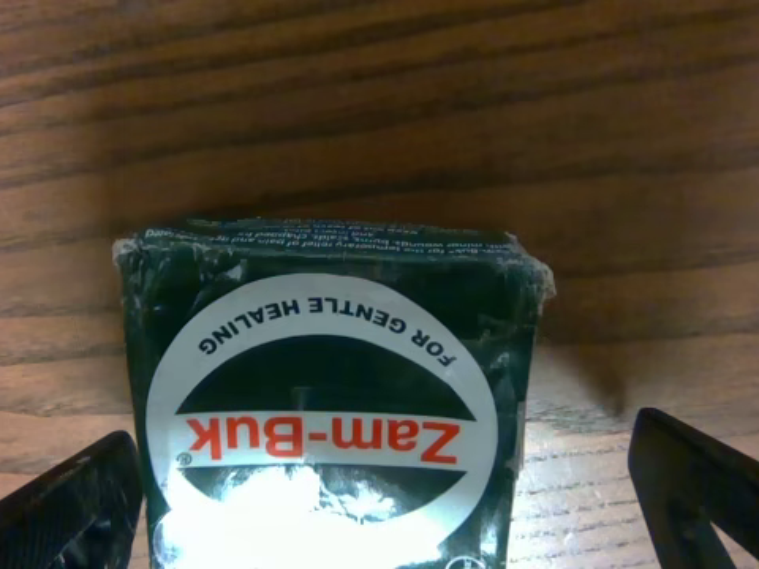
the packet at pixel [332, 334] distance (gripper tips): 3.3 cm.
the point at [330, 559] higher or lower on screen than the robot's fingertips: Lower.
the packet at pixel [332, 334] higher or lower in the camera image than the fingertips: Higher.
